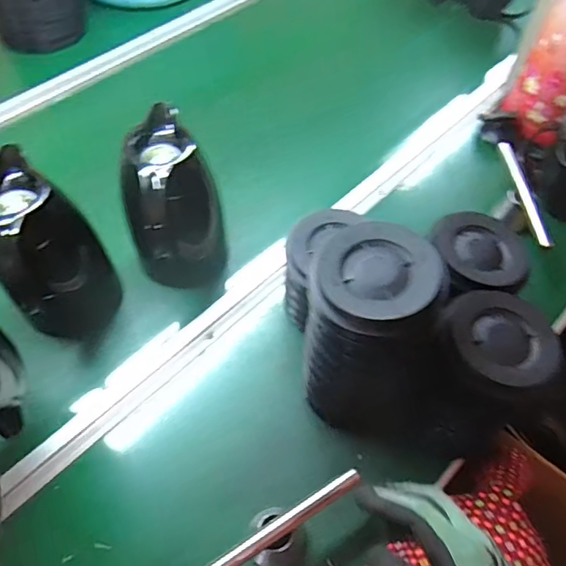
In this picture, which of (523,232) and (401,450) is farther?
(523,232)

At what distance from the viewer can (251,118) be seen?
151.5 cm

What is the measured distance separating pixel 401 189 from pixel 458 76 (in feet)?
1.24

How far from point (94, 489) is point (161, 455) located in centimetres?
7.9

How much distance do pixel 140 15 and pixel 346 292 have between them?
95.3cm

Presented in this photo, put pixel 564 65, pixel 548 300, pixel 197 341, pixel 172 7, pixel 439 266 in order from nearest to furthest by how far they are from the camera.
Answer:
pixel 439 266 → pixel 197 341 → pixel 548 300 → pixel 564 65 → pixel 172 7

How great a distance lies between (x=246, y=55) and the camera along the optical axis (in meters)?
1.43

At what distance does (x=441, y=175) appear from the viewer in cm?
102.7

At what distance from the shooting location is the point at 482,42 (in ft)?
3.86

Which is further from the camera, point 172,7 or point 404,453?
point 172,7

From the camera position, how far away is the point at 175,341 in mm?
671

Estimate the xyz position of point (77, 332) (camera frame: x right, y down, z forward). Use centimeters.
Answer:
(-27.3, 7.0, 70.5)

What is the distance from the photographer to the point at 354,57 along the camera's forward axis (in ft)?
4.47

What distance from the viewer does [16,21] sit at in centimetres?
100.9

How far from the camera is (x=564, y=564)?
24.34 inches

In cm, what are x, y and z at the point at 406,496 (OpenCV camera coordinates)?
(9.1, 15.8, 35.7)

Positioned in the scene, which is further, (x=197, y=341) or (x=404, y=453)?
(x=197, y=341)

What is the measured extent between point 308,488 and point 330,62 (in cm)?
115.1

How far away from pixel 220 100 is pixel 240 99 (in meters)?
0.06

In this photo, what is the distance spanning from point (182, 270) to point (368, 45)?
0.92 meters

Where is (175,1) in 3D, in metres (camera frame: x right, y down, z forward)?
(-0.221, -0.586, 1.152)

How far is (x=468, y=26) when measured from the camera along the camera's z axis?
1184 millimetres

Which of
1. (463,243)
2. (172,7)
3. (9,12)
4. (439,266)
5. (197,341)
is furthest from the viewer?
(172,7)
